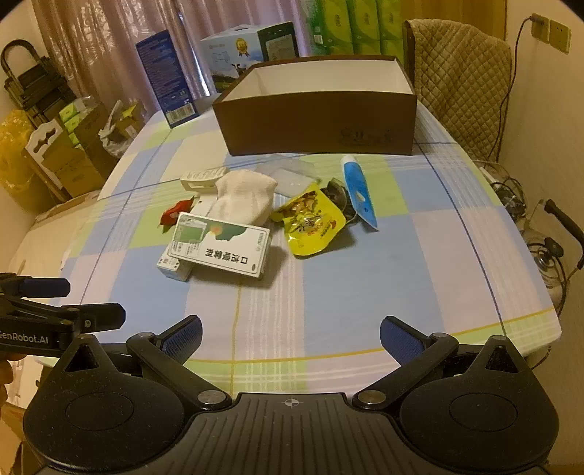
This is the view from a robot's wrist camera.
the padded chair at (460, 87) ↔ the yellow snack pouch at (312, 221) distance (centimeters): 78.8
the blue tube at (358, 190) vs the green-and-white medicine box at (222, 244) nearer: green-and-white medicine box
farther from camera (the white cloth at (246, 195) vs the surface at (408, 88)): surface at (408, 88)
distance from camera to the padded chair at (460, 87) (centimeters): 64.3
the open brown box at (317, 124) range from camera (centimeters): 40.9
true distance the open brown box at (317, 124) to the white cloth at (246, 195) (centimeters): 18.7
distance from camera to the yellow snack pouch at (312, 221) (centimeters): 33.4
